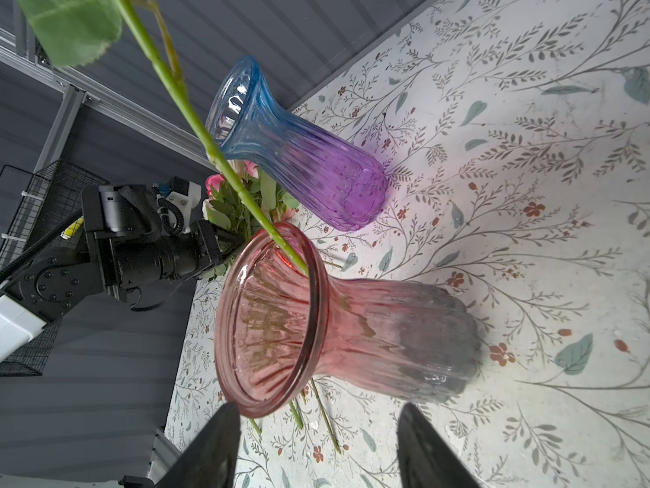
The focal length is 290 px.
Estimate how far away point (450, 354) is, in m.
0.227
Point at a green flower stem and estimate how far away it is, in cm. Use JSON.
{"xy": [334, 441], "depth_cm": 35.5}
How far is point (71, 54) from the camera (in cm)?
10.9
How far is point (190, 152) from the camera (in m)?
0.885
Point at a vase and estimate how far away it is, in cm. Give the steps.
Location: (326, 172)
Edge pixels: (219, 90), (373, 218)
Apparent size = √((373 - 219)² + (218 - 90)²) = 200 px
Real size ≈ 22.7 cm
Distance from the camera = focal length · real size / apparent size = 290 · 22.7 / 200 = 32.9 cm
